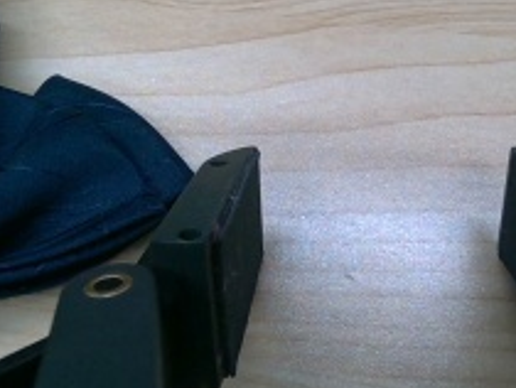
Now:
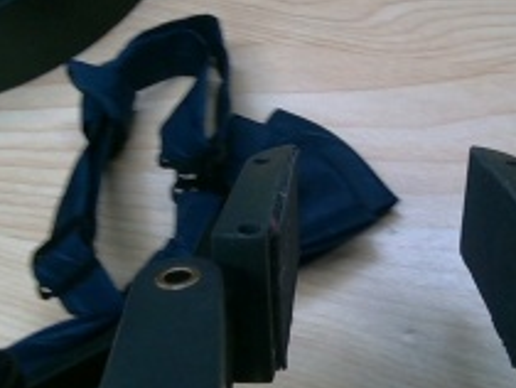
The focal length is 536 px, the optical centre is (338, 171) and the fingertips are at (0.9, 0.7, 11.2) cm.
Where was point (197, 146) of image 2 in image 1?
out of view
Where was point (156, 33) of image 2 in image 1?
out of view
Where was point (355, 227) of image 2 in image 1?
[143, 221]
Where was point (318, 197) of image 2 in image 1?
[94, 186]
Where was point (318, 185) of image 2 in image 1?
[95, 170]
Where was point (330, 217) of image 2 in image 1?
[111, 211]
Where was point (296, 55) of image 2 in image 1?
[88, 9]
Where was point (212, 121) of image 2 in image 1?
out of view
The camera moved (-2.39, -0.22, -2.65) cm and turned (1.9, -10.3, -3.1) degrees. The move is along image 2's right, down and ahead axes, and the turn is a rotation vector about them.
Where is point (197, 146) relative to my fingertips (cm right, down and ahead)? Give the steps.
Match in image 1: out of view, so can't triangulate
Estimated depth ≈ 13.1 cm
Right of the camera = (x − centre x) × depth / focal length = (197 − 338) × 13.1 / 536 = -3.4 cm
Down from the camera = (y − centre y) × depth / focal length = (146 − 171) × 13.1 / 536 = -0.6 cm
From the fingertips = (right, down, depth) − fingertips = (-3.4, -0.6, 13.1) − (0.9, 0.7, 11.2) = (-4.3, -1.3, 1.9) cm
Would the fingertips close on that exact spot? no
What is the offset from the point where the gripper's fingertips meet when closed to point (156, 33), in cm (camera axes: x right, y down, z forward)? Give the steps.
Match in image 1: out of view, so can't triangulate
Estimated depth ≈ 16.7 cm
Right of the camera = (x − centre x) × depth / focal length = (156 − 338) × 16.7 / 536 = -5.7 cm
Down from the camera = (y − centre y) × depth / focal length = (33 − 171) × 16.7 / 536 = -4.3 cm
From the fingertips = (right, down, depth) − fingertips = (-5.7, -4.3, 16.7) − (0.9, 0.7, 11.2) = (-6.6, -5.0, 5.5) cm
Would the fingertips close on that exact spot? no
